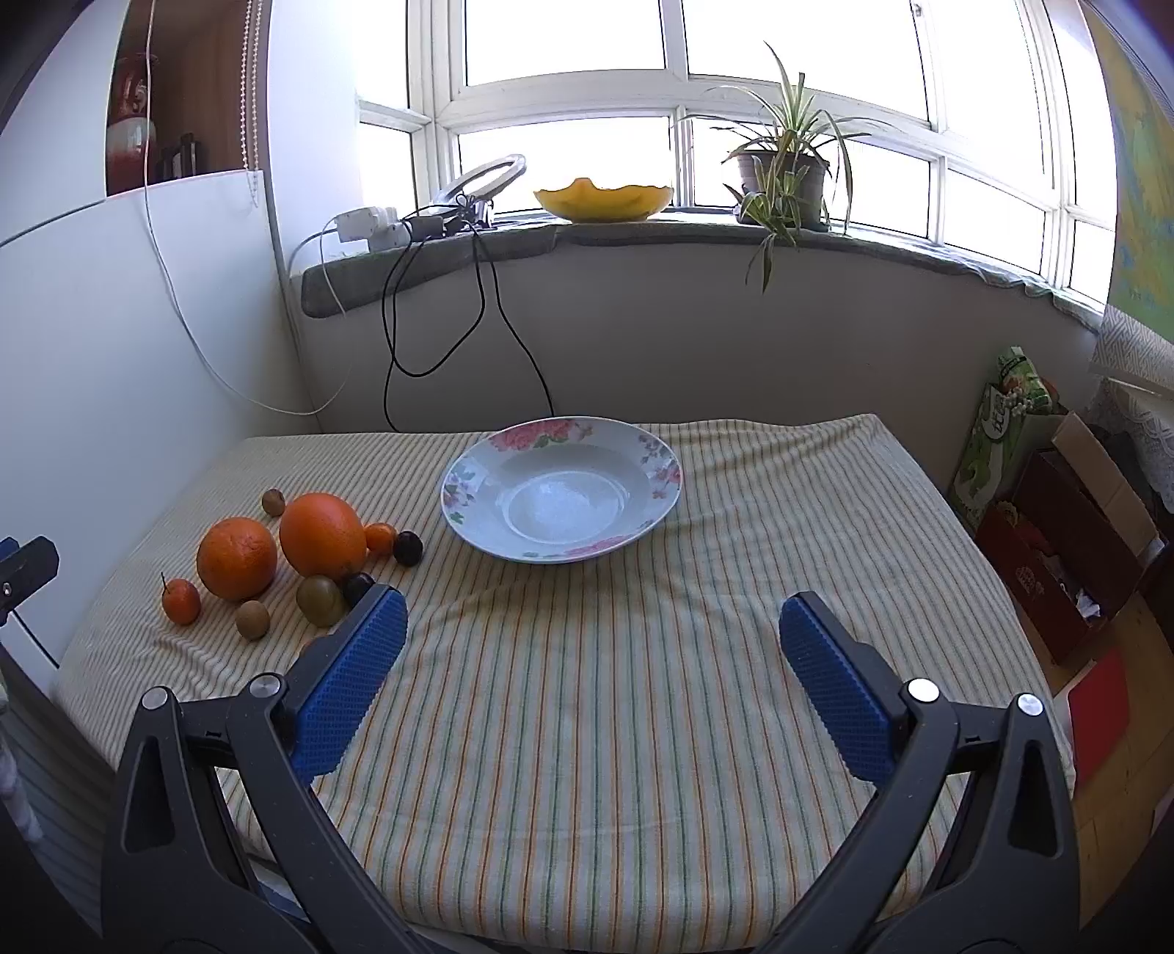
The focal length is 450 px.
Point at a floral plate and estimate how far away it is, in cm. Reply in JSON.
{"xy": [556, 488], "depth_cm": 36.1}
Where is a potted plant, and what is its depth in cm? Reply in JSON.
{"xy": [784, 166], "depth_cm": 41.8}
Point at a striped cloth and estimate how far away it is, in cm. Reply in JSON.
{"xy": [588, 756], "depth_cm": 18.1}
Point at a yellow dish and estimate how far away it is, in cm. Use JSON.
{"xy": [577, 203], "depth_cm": 50.2}
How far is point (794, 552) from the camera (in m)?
0.286
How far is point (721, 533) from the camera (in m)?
0.310
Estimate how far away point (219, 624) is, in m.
0.241
